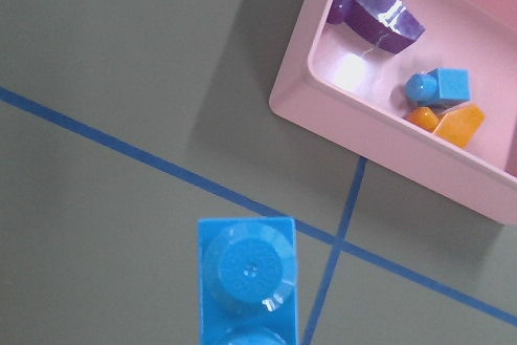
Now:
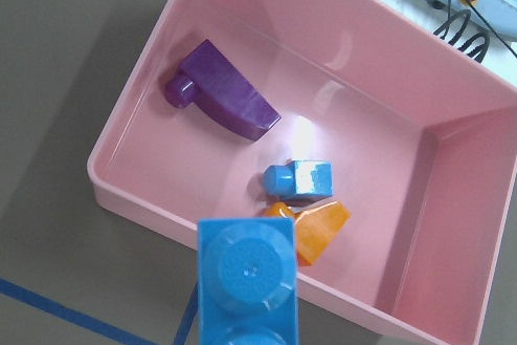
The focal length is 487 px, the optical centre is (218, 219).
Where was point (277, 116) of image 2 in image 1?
[422, 29]
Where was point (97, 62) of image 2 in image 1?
out of view
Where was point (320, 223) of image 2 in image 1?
[462, 123]
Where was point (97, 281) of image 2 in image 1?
[275, 179]
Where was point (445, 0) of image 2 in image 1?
out of view
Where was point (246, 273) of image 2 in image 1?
moved
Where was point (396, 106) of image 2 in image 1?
[514, 20]
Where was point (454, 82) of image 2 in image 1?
out of view
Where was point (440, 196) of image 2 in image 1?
out of view
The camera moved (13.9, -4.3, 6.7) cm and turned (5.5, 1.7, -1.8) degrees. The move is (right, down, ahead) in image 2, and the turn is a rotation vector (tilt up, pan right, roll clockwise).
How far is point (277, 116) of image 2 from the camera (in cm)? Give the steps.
Match in image 1: (422, 29)
Lens distortion: small
With the camera's turn undone = (422, 29) rotated by (-5.5, -1.7, 1.8) degrees = (404, 89)
Shift in x = 404 - 277 = 127 px
Pixels from centre = 404 - 218 = 186 px
Depth = (focal length × move right - pixels from centre × move ahead) / shift = (487 × 13.9 - 186 × 6.7) / 127 = (6769.3 - 1246.2) / 127 = 5523.1 / 127 = 43.5 cm
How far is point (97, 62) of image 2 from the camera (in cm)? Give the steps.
Match in image 1: out of view, so can't triangulate
Estimated depth ≈ 42.5 cm
